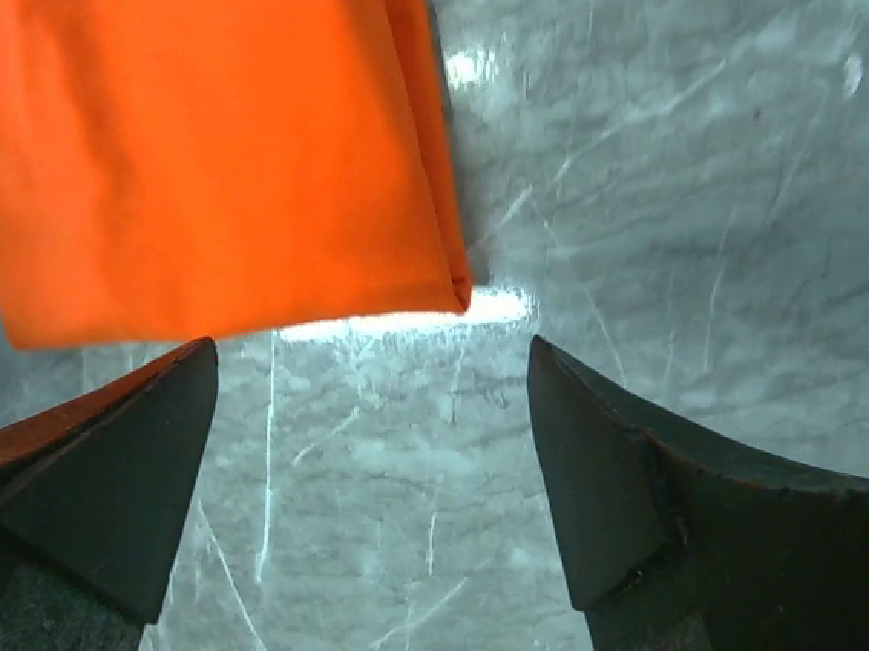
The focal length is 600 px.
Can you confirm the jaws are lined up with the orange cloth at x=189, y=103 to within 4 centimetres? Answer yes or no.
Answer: No
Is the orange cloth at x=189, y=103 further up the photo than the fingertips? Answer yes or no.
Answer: Yes
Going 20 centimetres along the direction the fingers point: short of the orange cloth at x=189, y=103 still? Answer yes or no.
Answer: No
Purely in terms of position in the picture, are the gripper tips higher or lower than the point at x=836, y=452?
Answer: Higher
